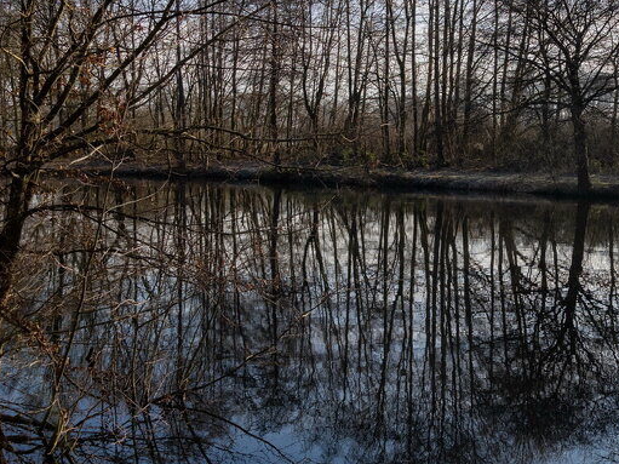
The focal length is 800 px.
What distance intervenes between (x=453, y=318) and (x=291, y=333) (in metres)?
2.05

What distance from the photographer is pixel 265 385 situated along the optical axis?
7505 mm

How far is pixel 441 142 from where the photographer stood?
3132 cm

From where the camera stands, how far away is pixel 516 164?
95.0 ft

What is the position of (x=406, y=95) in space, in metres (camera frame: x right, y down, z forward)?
(4.30, -6.03, 34.99)

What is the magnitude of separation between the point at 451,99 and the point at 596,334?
83.5 feet

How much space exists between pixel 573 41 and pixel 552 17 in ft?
3.16

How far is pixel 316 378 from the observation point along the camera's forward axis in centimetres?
771

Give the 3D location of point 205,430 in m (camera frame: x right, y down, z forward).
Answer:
(-0.77, 1.52, 6.39)

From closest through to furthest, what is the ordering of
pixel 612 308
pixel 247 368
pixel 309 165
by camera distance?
pixel 309 165 → pixel 247 368 → pixel 612 308

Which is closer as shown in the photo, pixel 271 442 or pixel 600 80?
pixel 271 442

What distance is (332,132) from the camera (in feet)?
15.6

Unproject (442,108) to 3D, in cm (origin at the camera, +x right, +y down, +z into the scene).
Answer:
(549, -508, 3249)

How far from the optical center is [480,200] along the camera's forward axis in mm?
24693

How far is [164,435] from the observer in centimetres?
633

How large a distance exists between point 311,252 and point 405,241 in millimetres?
2269

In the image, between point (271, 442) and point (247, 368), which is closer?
point (271, 442)

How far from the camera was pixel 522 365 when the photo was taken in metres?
7.82

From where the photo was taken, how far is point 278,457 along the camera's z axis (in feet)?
19.5

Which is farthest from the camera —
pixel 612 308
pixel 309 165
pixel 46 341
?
pixel 612 308

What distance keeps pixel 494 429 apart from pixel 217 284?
2.53 m

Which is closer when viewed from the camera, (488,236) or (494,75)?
(488,236)

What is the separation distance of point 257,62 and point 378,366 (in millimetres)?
3933
